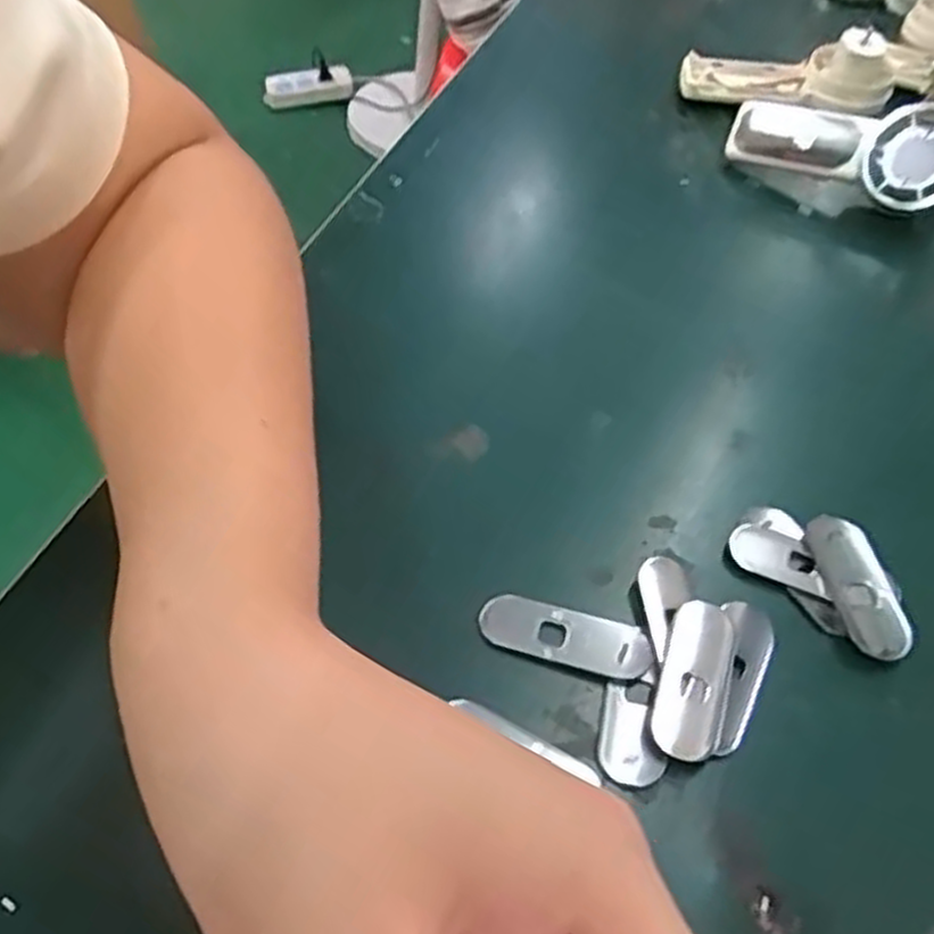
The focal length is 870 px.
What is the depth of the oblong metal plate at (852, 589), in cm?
26.8
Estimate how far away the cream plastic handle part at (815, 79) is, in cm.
41.0
